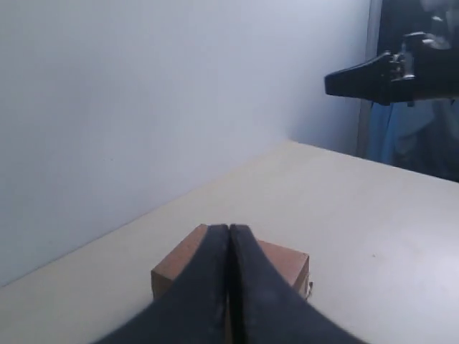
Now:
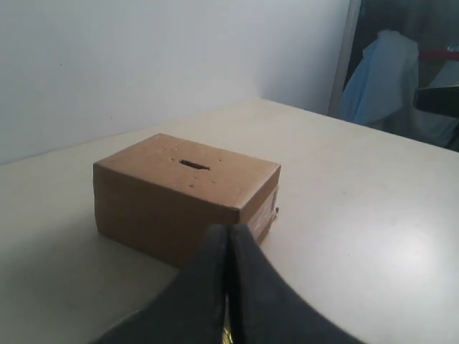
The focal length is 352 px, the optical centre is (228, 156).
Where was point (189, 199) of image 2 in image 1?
hidden
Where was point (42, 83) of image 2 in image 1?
[98, 179]
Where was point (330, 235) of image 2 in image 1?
[362, 308]
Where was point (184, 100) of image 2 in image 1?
[217, 161]
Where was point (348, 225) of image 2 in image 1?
[380, 294]
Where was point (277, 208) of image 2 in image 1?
[311, 284]
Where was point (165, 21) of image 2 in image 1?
[193, 101]
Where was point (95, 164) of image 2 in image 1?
[152, 271]
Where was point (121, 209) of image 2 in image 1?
hidden
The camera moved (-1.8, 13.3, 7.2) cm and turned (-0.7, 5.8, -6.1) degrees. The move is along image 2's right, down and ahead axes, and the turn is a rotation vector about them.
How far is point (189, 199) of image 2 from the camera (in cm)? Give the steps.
Match in image 1: hidden, so can't triangulate
Depth by eye: about 36.8 cm
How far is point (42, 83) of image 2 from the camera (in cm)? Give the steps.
Match in image 1: (98, 179)
Lens distortion: small
Corrected for the turn = (98, 179) rotated by (0.7, -5.8, 6.1) degrees = (54, 159)
Shift in y = 159 - 83 = 76 px
Pixels from centre = 159 - 156 = 3 px
Depth = (focal length * move down - pixels from centre * move ahead) / shift = (352 * 13.3 - 3 * 7.2) / 76 = (4681.6 - 21.6) / 76 = 4660 / 76 = 61.3 cm
